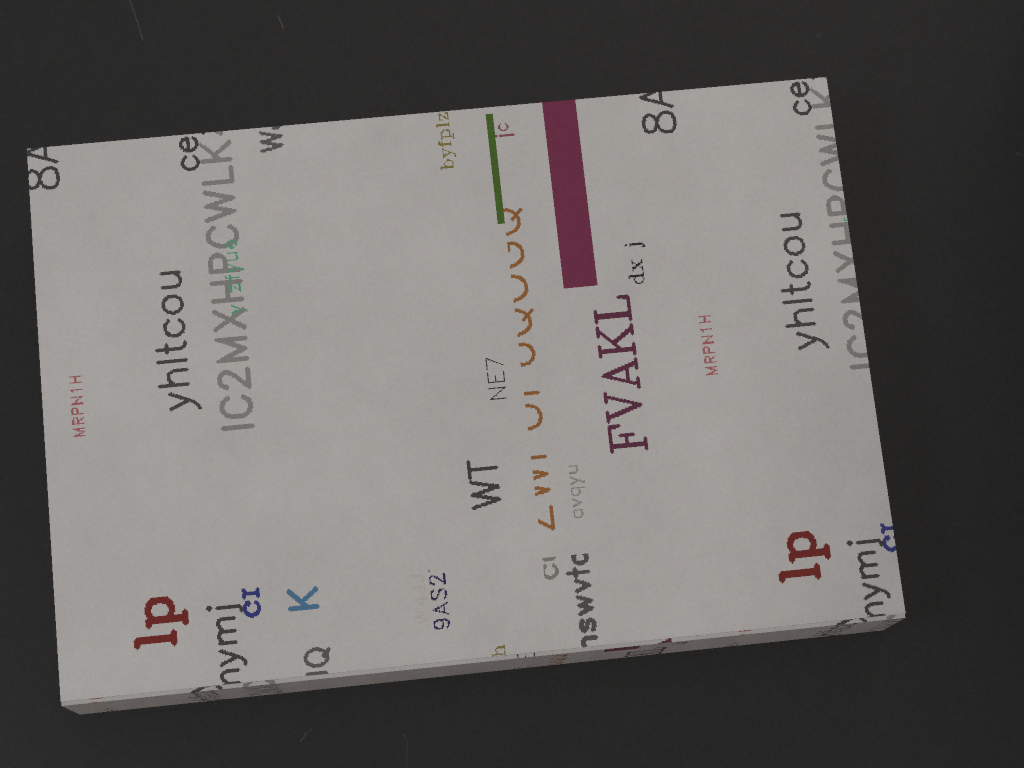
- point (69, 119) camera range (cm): 59.7
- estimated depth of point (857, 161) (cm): 60.2
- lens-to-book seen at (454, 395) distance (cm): 55.4
